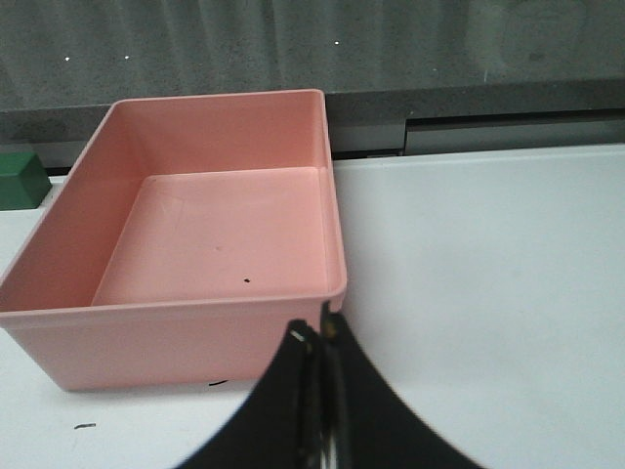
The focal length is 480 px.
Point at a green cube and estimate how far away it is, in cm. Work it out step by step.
Position in the image: (24, 183)
Edges: (25, 152), (25, 208)
Size in the image = 208 - 152 = 56 px
Actual size: about 6.6 cm
Depth = focal length * actual size / size in the image = 480 * 6.6 / 56 = 56.6 cm
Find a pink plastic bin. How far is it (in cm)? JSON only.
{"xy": [187, 236], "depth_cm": 50.9}
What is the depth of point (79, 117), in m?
0.579
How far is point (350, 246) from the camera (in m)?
0.492
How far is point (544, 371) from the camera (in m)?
0.377
